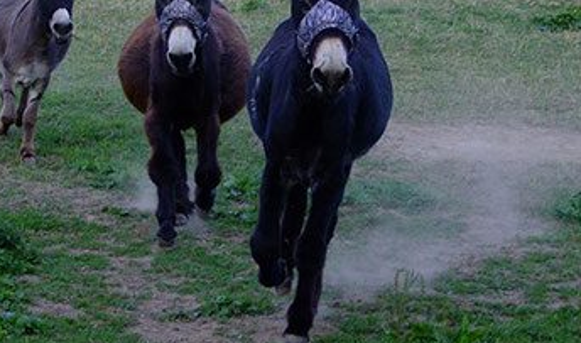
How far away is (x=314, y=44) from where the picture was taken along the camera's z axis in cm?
516

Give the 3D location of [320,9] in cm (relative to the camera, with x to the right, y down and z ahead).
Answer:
(13, -74, 524)

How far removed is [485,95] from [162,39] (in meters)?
5.14

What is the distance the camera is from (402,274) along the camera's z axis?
22.4 feet

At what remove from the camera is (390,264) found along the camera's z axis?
23.1 feet

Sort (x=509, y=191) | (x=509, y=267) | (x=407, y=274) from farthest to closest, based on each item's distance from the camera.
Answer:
(x=509, y=191), (x=509, y=267), (x=407, y=274)

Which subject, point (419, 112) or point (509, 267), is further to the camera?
point (419, 112)

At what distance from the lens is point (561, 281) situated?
264 inches

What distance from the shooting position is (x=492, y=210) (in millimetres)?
8150

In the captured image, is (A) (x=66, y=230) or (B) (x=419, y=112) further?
(B) (x=419, y=112)

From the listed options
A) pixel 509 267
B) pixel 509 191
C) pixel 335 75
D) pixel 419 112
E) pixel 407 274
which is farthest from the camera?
pixel 419 112

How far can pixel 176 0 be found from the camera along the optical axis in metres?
6.83

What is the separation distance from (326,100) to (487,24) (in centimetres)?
946

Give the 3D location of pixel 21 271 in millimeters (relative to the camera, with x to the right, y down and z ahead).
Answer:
(-1565, 578, 6577)

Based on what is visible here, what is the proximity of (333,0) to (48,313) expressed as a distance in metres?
2.24

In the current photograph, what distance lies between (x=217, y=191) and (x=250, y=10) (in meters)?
6.76

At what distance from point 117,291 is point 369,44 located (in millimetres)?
1992

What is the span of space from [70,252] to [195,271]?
86 centimetres

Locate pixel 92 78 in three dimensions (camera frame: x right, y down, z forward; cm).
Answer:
(-212, -99, 1223)

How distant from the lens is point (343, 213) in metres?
8.06

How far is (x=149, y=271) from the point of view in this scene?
686cm

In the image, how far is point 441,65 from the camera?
41.7 feet
